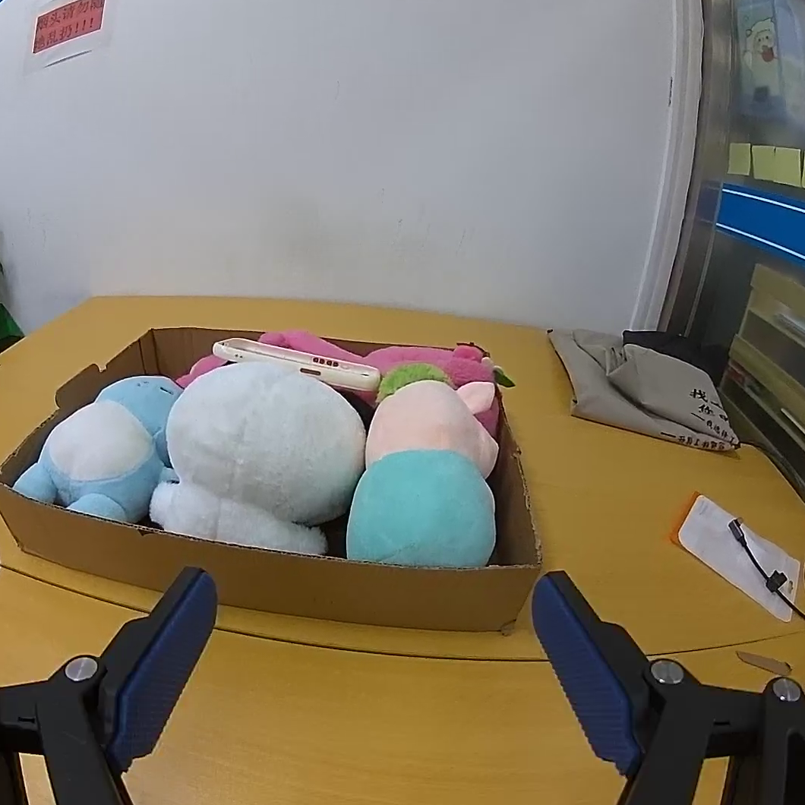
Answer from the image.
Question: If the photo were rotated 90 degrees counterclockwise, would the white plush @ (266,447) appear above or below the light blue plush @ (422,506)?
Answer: Below

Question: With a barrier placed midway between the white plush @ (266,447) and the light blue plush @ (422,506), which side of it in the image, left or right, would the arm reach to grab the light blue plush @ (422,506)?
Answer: Right

